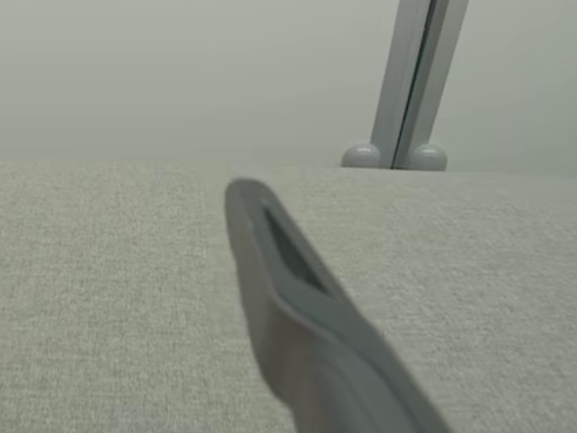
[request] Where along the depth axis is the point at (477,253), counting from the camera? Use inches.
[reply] roughly 14.9 in
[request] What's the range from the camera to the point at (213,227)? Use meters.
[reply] roughly 0.371 m
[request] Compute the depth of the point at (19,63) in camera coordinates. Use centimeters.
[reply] roughly 65.6 cm
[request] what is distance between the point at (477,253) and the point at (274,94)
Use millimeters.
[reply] roughly 389 mm
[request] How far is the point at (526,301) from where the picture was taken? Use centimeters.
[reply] roughly 34.6 cm
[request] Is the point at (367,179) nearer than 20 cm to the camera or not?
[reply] no
